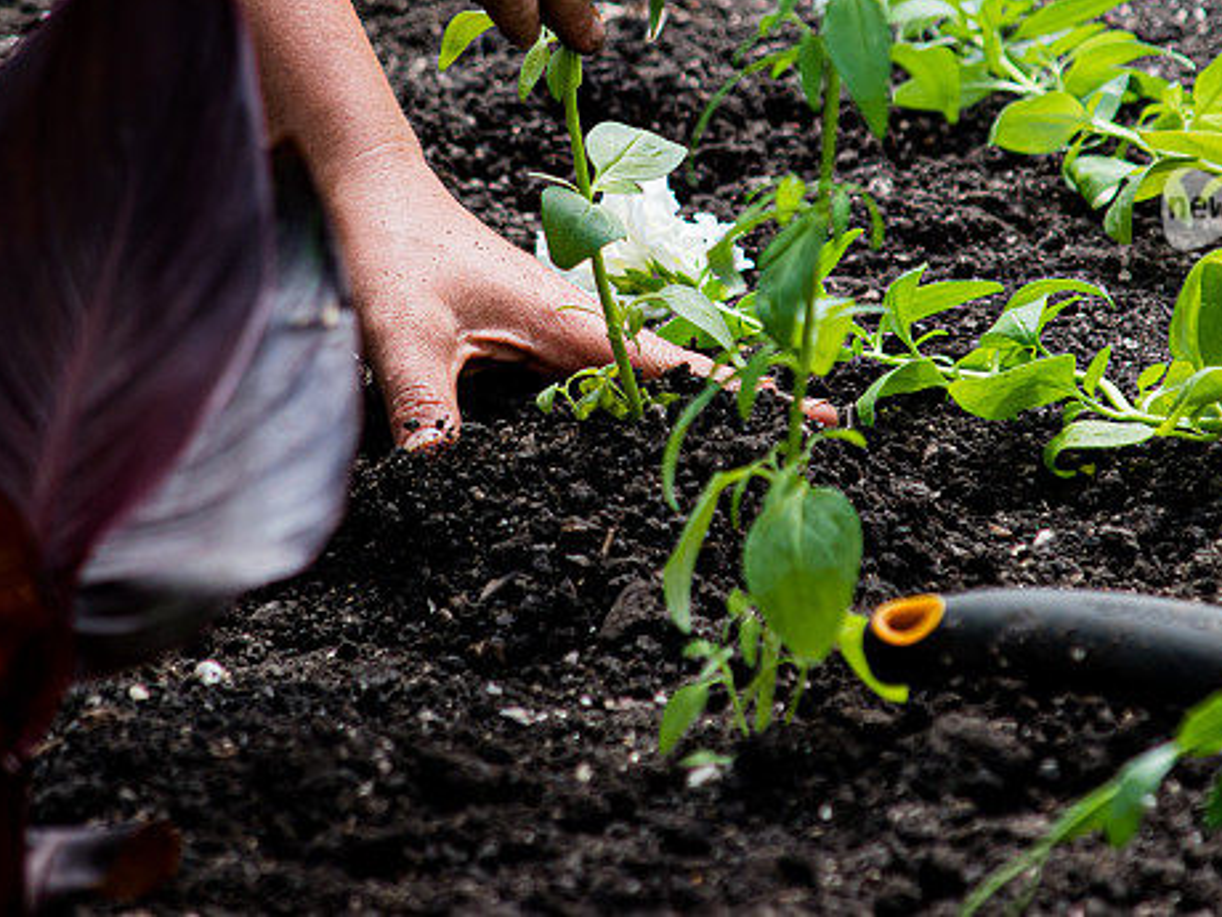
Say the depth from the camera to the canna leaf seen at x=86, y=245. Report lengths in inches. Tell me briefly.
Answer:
It's roughly 31.1 inches from the lens.
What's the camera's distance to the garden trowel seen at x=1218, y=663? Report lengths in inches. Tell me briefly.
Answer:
Around 34.4 inches.
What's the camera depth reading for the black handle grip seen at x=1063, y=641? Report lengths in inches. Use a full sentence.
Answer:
The black handle grip seen at x=1063, y=641 sits about 35.2 inches away.
